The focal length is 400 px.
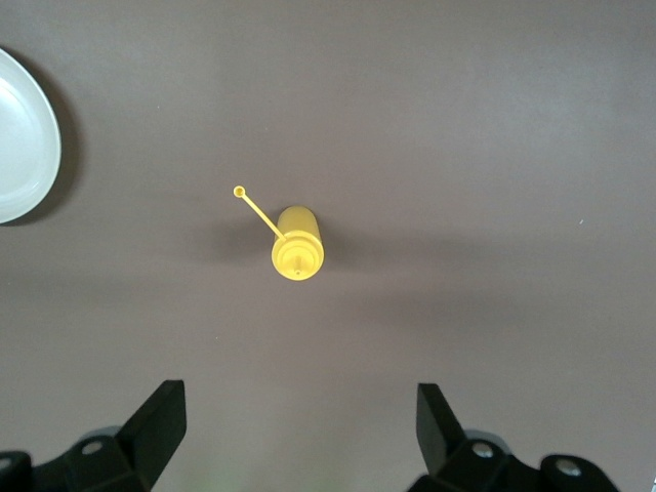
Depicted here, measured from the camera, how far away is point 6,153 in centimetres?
43.9

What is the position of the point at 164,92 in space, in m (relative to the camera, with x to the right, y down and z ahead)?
(-0.187, -0.174, 0.443)

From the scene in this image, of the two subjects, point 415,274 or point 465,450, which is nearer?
point 465,450

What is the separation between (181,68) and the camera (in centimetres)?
43.9

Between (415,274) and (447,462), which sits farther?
(415,274)

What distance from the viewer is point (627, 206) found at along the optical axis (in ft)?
1.734

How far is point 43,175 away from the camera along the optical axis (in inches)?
17.48

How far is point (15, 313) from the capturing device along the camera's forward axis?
19.40 inches

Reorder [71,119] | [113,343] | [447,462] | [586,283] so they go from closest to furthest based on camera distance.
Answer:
1. [447,462]
2. [71,119]
3. [113,343]
4. [586,283]

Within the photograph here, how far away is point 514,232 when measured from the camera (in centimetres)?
52.2

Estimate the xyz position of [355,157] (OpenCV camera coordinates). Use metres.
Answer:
(0.030, -0.109, 0.480)

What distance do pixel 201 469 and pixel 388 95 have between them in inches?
22.75

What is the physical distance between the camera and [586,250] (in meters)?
0.540

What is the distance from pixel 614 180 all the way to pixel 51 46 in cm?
69.2

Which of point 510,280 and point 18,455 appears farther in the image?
point 510,280

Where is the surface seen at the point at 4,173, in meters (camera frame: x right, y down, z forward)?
(-0.369, -0.084, 0.445)

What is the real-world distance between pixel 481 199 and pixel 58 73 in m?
0.512

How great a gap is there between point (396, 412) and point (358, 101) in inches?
17.06

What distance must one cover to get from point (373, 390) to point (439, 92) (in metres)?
0.405

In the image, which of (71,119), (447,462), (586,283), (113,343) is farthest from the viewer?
(586,283)

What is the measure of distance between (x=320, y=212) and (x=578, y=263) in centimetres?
36.5

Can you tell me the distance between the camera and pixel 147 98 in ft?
1.455

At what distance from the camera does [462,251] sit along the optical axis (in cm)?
52.2
